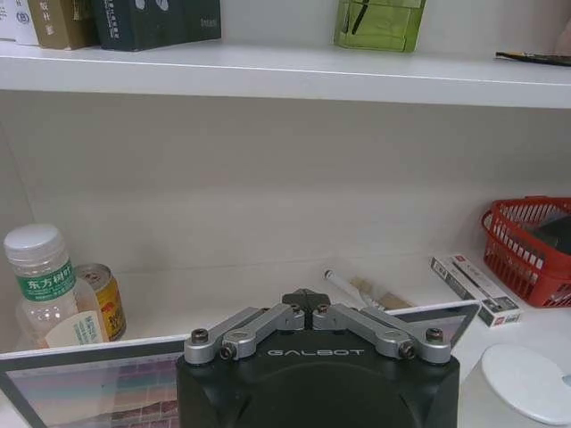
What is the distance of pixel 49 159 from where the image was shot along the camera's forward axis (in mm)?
447

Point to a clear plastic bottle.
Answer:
(39,283)

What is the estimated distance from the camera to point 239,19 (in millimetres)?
407

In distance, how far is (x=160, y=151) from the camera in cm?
47.0

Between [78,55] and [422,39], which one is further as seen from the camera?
[422,39]

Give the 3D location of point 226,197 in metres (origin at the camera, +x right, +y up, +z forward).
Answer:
(-0.090, 0.033, 0.525)

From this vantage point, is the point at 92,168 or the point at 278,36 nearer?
the point at 278,36

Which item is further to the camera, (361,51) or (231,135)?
(231,135)

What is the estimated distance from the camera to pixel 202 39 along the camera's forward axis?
35.5 cm

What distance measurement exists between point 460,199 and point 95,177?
0.582 metres

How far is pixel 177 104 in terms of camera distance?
0.443 m

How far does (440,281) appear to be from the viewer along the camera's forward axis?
1.972ft

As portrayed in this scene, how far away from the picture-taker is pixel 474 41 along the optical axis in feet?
1.574

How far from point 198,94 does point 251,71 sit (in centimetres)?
3.6

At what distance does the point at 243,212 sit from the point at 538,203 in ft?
1.778

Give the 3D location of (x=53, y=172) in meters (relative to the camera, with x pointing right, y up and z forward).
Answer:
(-0.306, 0.062, 0.457)

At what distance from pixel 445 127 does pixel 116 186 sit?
1.610ft

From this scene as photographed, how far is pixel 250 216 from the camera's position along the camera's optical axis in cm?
54.9
